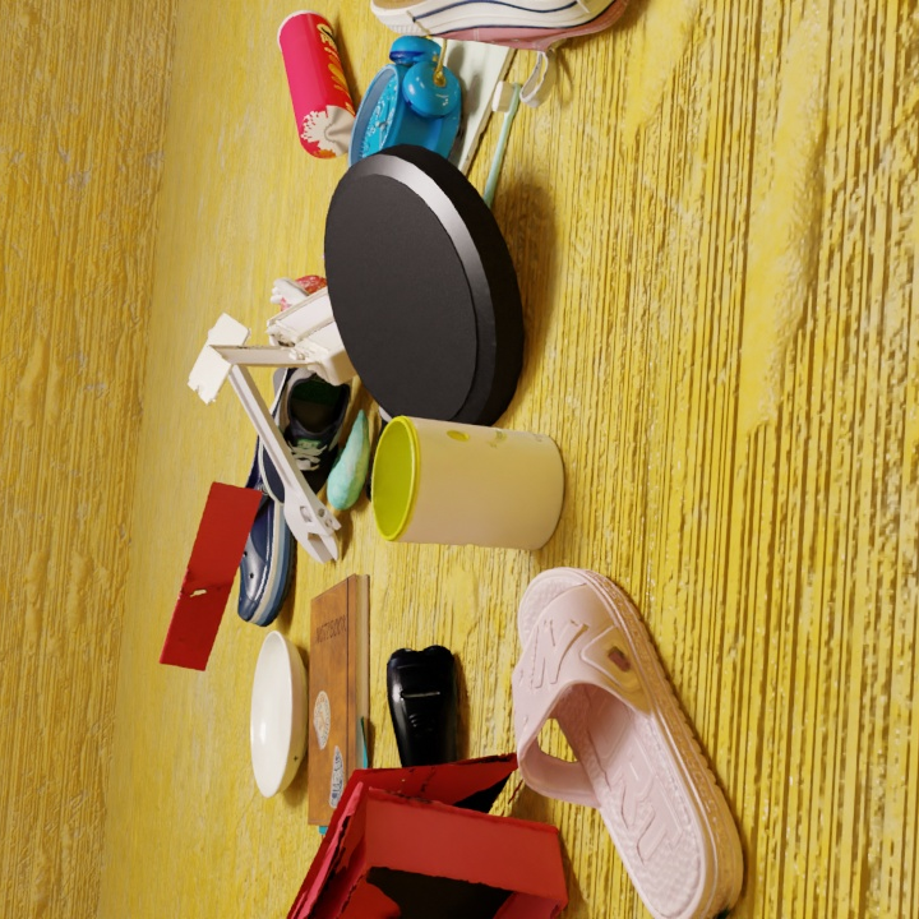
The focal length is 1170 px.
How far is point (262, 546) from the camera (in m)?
1.374
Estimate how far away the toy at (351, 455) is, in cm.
116.4
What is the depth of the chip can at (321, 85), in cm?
135.8
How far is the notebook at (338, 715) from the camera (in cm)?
114.9
